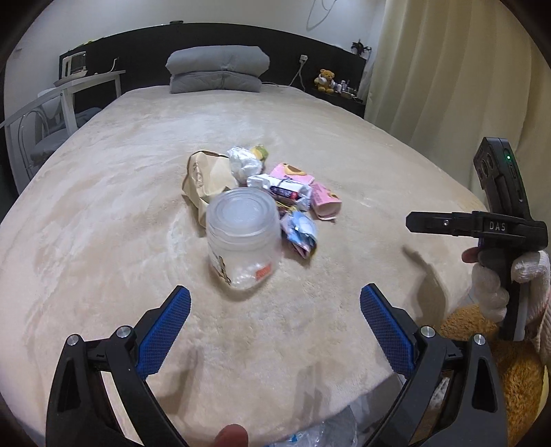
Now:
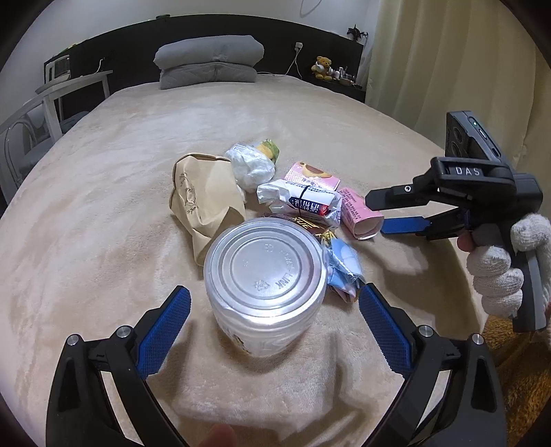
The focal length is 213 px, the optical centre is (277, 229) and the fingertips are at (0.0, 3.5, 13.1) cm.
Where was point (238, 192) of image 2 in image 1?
[233, 180]
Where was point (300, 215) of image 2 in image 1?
[277, 199]
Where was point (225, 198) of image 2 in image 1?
[223, 182]
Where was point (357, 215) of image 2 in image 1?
[320, 200]
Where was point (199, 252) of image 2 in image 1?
[202, 214]
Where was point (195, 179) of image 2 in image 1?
[203, 167]
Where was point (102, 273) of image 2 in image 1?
[127, 229]
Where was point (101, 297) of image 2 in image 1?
[125, 245]
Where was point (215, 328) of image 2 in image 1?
[208, 267]
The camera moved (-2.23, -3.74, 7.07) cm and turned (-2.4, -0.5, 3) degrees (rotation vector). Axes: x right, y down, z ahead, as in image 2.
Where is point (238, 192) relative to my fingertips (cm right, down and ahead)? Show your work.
Same point in image 1: (233, 180)
Lens distortion: too large to triangulate
Depth by eye: about 18.2 cm
Right of the camera = (x - centre x) * depth / focal length = (238 - 277) * 18.2 / 213 = -3.3 cm
Down from the camera = (y - centre y) * depth / focal length = (192 - 229) * 18.2 / 213 = -3.2 cm
Offset = (right, down, depth) - fingertips = (-3.3, -3.2, 18.2) - (0.0, 3.5, 13.1) = (-3.3, -6.7, 5.1) cm
Between the fingers? no
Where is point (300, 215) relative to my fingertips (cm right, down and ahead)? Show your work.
Same point in image 1: (277, 199)
Lens distortion: small
Without the rotation = (277, 199) rotated by (2.4, 0.5, -3) degrees = (277, 190)
Disparity in y = 190 - 215 = -25 px
Pixels from centre = 190 - 229 = -39 px
Depth = (focal length * move down - pixels from centre * move ahead) / disparity = (213 * (-3.74) - (-39) * 7.07) / (-25) = (-796.62 - (-275.73)) / (-25) = -520.89 / (-25) = 20.8 cm
Right of the camera = (x - centre x) * depth / focal length = (300 - 277) * 20.8 / 213 = 2.2 cm
Down from the camera = (y - centre y) * depth / focal length = (215 - 229) * 20.8 / 213 = -1.4 cm
Offset = (right, down, depth) - fingertips = (2.2, -1.4, 20.8) - (0.0, 3.5, 13.1) = (2.2, -4.9, 7.7) cm
Between the fingers? no
